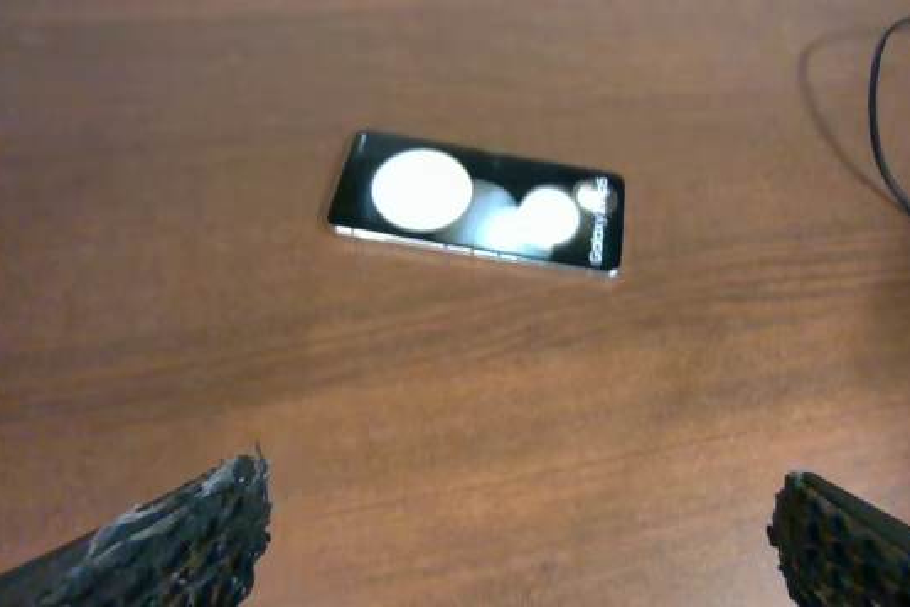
How much lateral travel brings the tool tip in line with the phone @ (442, 196)?
A: 5.1 cm to the left
B: 5.1 cm to the right
A: 5.1 cm to the left
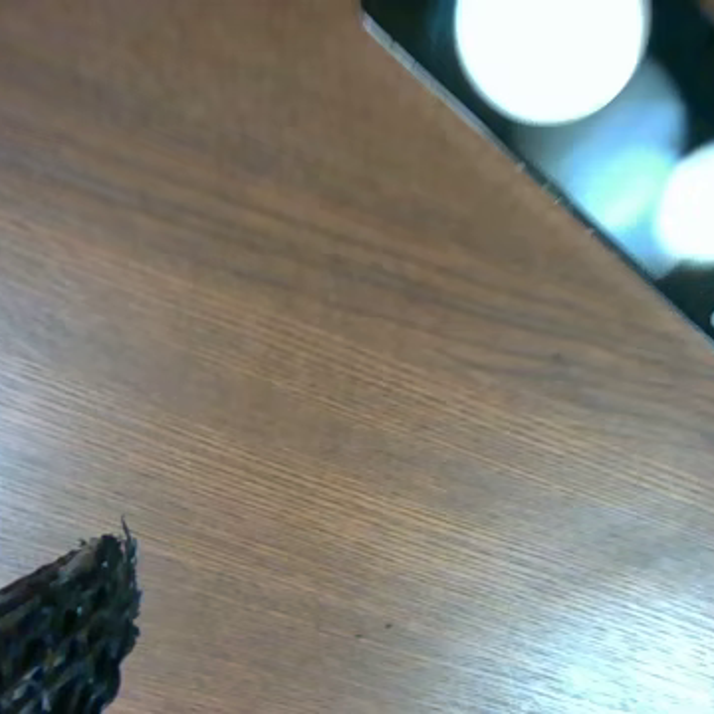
How much lateral travel brings the tool tip in line with the phone @ (611, 88)?
A: 5.0 cm to the left
B: 5.0 cm to the right
B: 5.0 cm to the right
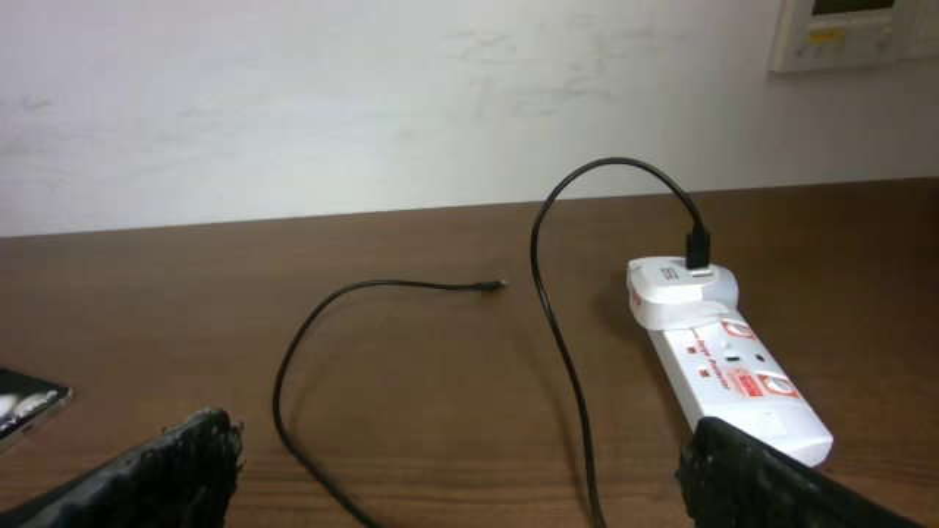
How much lateral travel brings the tool tip in line with the phone @ (34, 398)?
A: 33.0 cm to the right
B: 33.0 cm to the left
B: 33.0 cm to the left
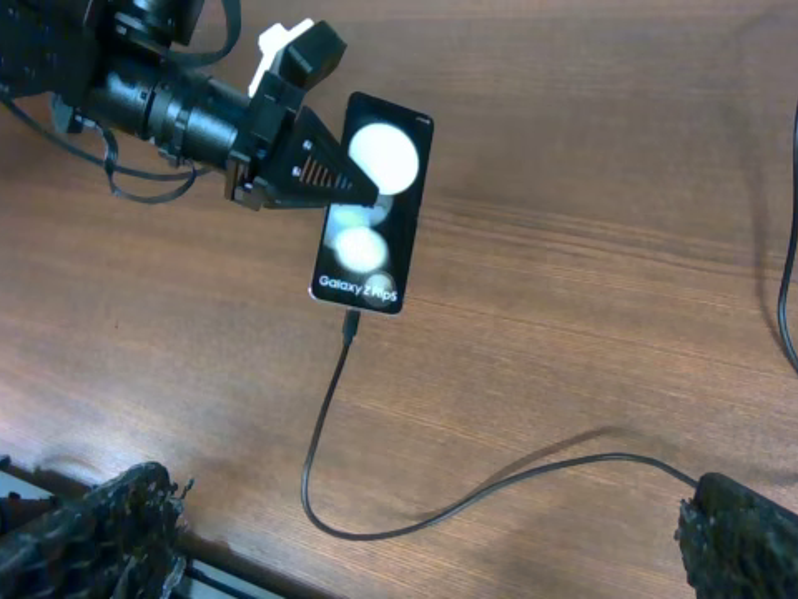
How much lateral travel brings the tool tip in line with the phone @ (386, 140)?
A: 4.0 cm to the right
B: 4.0 cm to the left
B: 4.0 cm to the left
